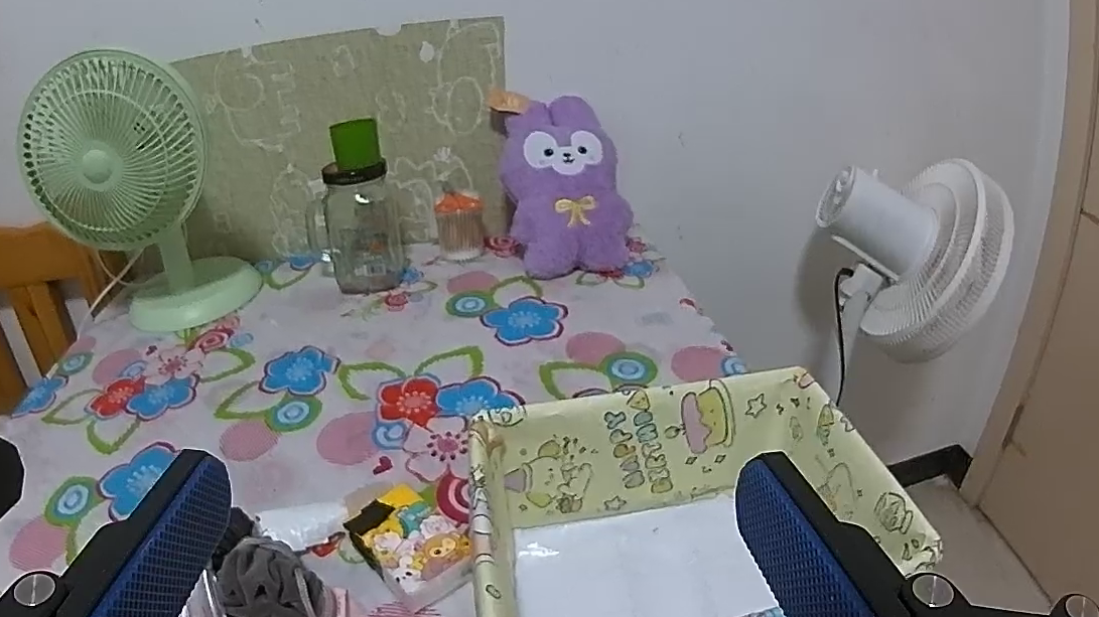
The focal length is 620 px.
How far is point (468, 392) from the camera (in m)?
0.50
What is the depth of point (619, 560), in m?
0.32
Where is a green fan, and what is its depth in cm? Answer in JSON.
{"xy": [109, 138], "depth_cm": 50.3}
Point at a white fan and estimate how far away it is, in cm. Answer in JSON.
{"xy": [931, 243], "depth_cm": 63.5}
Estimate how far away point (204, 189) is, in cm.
76.3
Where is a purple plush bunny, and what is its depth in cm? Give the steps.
Position in the image: (556, 166)
Endpoints: (512, 197), (615, 179)
Size in the image = sqrt((615 - 512)**2 + (197 - 179)**2) = 105 px
Physical size ~ 11.9 cm
Distance = focal length * physical size / size in the image = 620 * 11.9 / 105 = 70.3 cm
